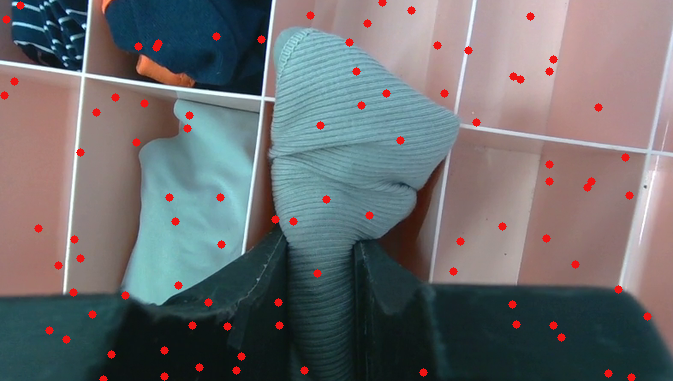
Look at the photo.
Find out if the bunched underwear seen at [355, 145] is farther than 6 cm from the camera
yes
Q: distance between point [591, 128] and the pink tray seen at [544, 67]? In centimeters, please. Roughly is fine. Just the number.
5
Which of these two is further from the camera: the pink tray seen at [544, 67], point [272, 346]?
pink tray seen at [544, 67]
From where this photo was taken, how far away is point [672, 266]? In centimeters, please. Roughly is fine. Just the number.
16
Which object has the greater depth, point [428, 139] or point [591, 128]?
point [591, 128]
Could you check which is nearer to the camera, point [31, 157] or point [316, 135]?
point [316, 135]
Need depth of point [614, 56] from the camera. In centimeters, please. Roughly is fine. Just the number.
13
